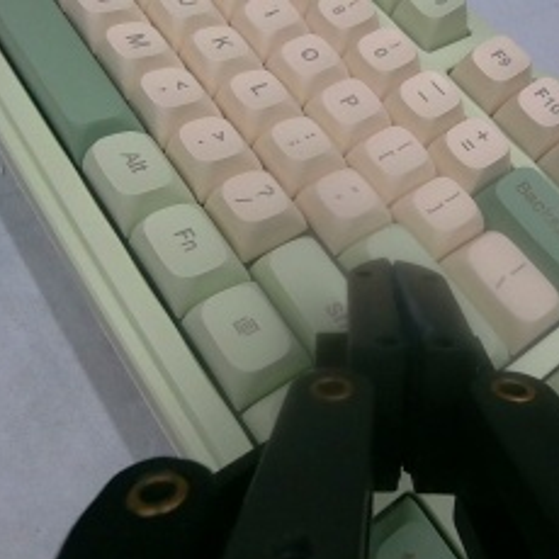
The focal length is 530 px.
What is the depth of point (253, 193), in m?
0.118
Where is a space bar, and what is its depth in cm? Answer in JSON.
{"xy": [83, 105], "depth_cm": 12.3}
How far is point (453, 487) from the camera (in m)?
0.079
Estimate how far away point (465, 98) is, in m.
0.149
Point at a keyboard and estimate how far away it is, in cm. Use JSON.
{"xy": [253, 144], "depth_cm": 13.1}
